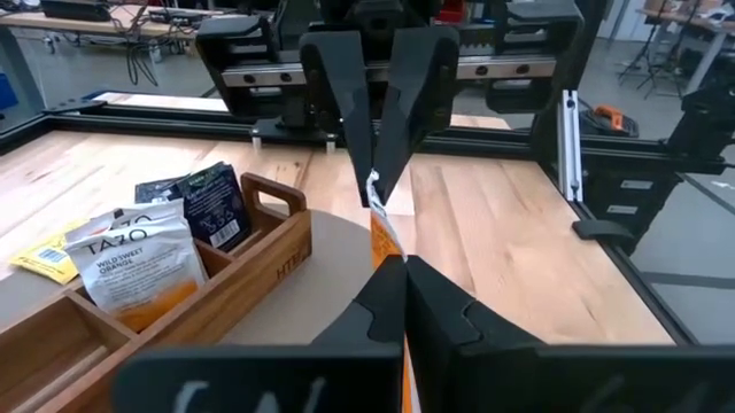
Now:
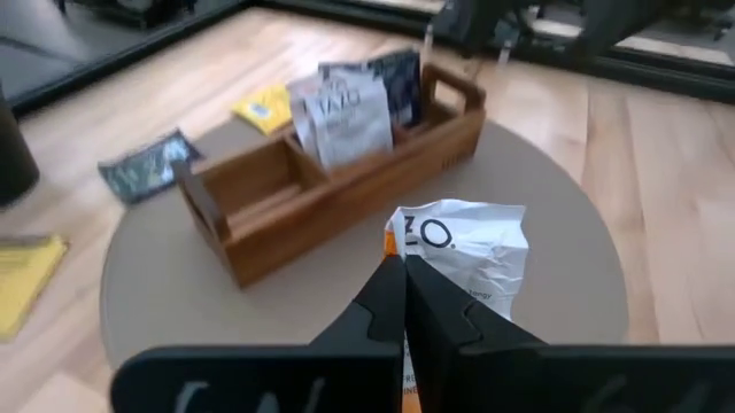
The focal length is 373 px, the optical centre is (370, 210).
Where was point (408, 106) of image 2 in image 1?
[232, 220]
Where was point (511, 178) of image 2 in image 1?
[352, 269]
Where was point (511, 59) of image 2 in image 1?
[338, 147]
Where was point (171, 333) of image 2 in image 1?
out of view
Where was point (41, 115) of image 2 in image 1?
out of view
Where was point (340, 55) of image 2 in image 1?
[161, 172]
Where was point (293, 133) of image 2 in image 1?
[79, 288]
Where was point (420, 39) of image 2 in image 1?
[249, 142]
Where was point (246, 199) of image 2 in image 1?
[19, 387]
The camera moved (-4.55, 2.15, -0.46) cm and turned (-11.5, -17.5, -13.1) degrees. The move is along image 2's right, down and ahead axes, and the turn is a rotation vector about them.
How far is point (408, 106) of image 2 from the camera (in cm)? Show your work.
Match in image 1: (232, 220)
Lens distortion: small
Corrected for the turn = (232, 220) rotated by (11.5, 17.5, 13.1) degrees = (359, 128)
Parallax in x = 359 - 408 = -49 px
Pixels from centre = 359 - 370 = -11 px
Depth = (focal length * move right - pixels from centre * move ahead) / parallax = (373 * (-4.55) - (-11) * (-0.46)) / (-49) = (-1697.15 - 5.06) / (-49) = -1702.21 / (-49) = 34.7 cm
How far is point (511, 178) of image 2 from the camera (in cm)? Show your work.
Match in image 1: (352, 269)
Lens distortion: small
Corrected for the turn = (352, 269) rotated by (11.5, 17.5, 13.1) degrees = (462, 202)
Parallax in x = 462 - 511 = -49 px
Pixels from centre = 462 - 370 = 92 px
Depth = (focal length * move right - pixels from centre * move ahead) / parallax = (373 * (-4.55) - 92 * (-0.46)) / (-49) = (-1697.15 - (-42.32)) / (-49) = -1654.83 / (-49) = 33.8 cm
